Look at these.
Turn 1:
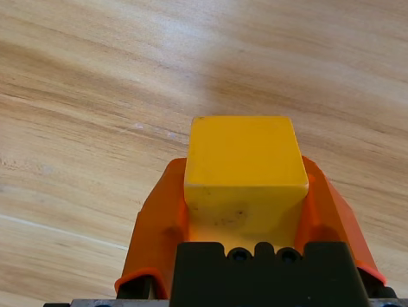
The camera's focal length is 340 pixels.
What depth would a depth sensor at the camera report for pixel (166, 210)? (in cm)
roughly 11.2 cm
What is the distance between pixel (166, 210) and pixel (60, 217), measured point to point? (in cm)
roughly 15.4 cm
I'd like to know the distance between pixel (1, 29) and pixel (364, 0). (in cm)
roughly 17.3 cm
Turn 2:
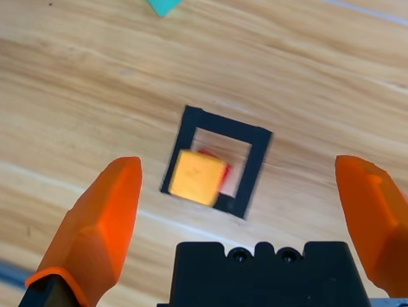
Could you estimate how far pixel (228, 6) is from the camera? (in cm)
roughly 37.3 cm
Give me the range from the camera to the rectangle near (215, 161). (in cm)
roughly 30.2 cm
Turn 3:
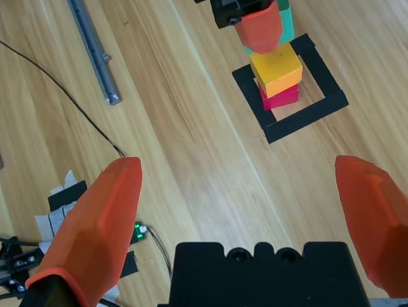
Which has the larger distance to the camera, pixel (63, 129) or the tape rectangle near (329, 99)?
pixel (63, 129)
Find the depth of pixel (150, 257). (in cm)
roughly 40.5 cm
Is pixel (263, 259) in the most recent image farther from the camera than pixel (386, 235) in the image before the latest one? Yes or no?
no
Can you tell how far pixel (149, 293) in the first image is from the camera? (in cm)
roughly 8.8 cm
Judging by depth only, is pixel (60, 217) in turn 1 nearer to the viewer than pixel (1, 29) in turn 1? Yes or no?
no
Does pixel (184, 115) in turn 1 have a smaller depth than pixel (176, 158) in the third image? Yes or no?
yes
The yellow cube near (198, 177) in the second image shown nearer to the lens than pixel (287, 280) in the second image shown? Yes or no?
no
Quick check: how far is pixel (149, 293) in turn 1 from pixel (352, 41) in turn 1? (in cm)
roughly 13.6 cm
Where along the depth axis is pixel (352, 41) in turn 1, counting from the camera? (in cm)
roughly 15.1 cm
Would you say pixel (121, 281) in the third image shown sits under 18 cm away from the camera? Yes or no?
no
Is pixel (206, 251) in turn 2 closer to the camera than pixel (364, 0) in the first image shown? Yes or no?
yes
